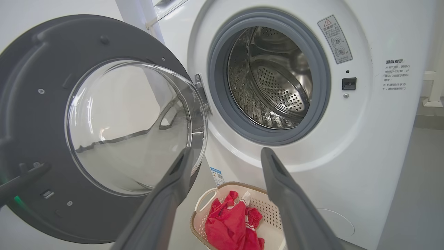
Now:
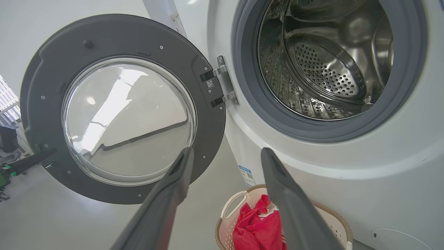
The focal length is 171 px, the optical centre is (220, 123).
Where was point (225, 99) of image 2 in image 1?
[202, 109]
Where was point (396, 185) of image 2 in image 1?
[321, 174]
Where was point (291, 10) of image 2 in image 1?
[255, 40]
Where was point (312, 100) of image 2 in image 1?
[271, 113]
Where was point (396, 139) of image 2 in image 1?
[319, 141]
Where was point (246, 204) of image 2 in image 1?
[216, 199]
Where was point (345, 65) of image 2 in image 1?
[294, 87]
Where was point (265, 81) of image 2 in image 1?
[233, 96]
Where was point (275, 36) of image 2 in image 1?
[242, 59]
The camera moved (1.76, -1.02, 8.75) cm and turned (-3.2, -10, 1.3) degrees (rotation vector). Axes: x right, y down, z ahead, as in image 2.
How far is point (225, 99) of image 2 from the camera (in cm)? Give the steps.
Same point in image 1: (202, 109)
Lens distortion: small
Corrected for the turn = (202, 109) rotated by (3.2, 10, -1.3) degrees = (231, 99)
Disparity in x = 231 - 225 = 6 px, too small to triangulate
Depth by eye ~ 45.4 cm
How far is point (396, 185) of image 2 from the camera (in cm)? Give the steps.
Same point in image 1: (321, 174)
Lens distortion: too large to triangulate
Depth by eye ~ 25.5 cm
